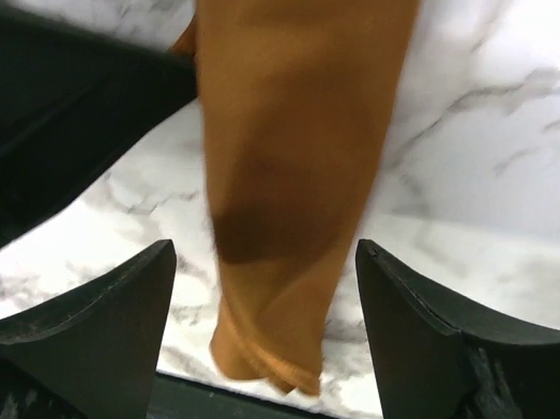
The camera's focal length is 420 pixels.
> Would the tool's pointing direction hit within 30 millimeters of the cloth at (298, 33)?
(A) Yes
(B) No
B
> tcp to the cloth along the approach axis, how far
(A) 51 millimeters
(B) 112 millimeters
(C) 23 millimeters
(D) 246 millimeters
C
